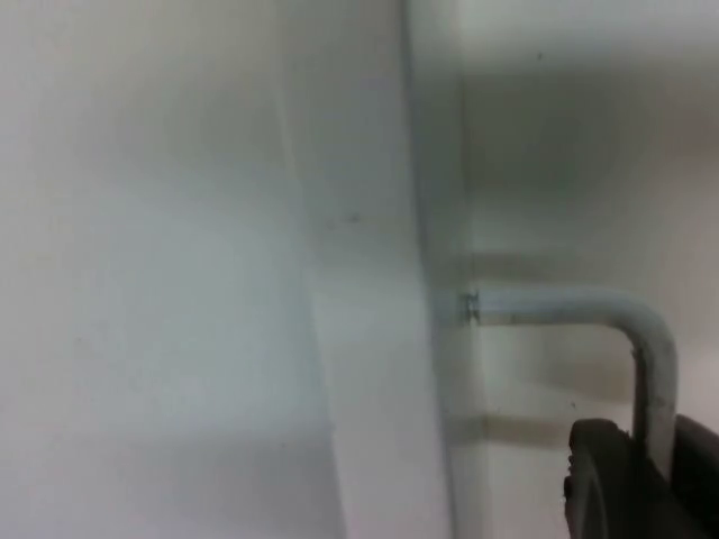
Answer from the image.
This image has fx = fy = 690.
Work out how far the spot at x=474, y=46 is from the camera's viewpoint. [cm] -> 11.7 centimetres
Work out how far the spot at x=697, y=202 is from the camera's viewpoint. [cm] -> 11.5 centimetres
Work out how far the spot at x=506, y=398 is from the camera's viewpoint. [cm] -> 15.6 centimetres
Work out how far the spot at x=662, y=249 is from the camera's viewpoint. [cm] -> 12.0 centimetres
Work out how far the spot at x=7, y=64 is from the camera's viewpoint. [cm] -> 14.7 centimetres
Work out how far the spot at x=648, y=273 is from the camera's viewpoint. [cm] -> 12.2 centimetres
